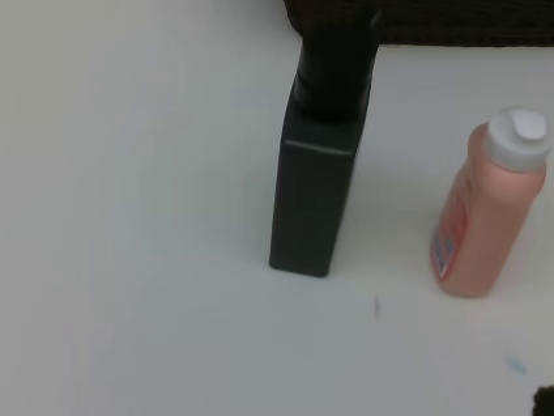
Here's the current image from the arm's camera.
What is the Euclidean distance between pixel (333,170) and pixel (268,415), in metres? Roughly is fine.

0.13 metres.

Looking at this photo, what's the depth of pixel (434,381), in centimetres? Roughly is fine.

41 centimetres.

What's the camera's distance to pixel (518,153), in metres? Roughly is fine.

0.36 metres.

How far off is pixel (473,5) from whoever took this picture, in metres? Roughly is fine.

0.52 metres.

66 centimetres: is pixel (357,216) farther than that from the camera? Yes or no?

No.

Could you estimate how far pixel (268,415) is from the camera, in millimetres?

392 millimetres.

